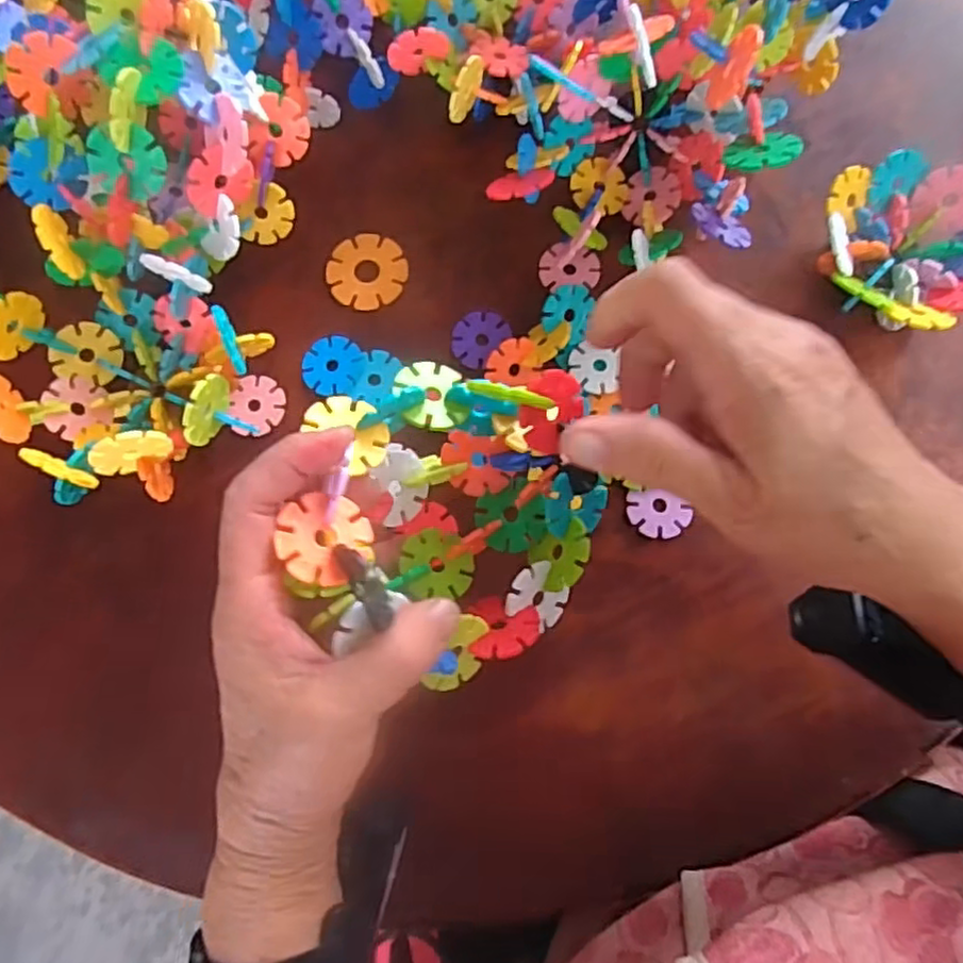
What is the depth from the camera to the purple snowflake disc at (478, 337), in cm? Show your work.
Edge pixels: (498, 314), (457, 359)
Actual span across the line of sight ≈ 3.2 cm
Apparent span = sqrt((498 - 457)^2 + (359 - 314)^2) = 61 px
Focal length ≈ 710 px
Distance from the camera = focal length * actual span / apparent span = 710 * 3.2 / 61 = 37.2 cm
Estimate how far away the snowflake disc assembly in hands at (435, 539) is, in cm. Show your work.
Edge pixels: (440, 364), (440, 692)
Actual span across the line of sight ≈ 12.4 cm
Apparent span = 692 - 364 = 328 px
Distance from the camera = focal length * actual span / apparent span = 710 * 12.4 / 328 = 26.8 cm
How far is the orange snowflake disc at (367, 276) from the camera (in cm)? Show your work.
Edge pixels: (324, 272), (409, 272)
Actual span across the line of sight ≈ 4.6 cm
Apparent span = 409 - 324 = 85 px
Distance from the camera = focal length * actual span / apparent span = 710 * 4.6 / 85 = 38.4 cm
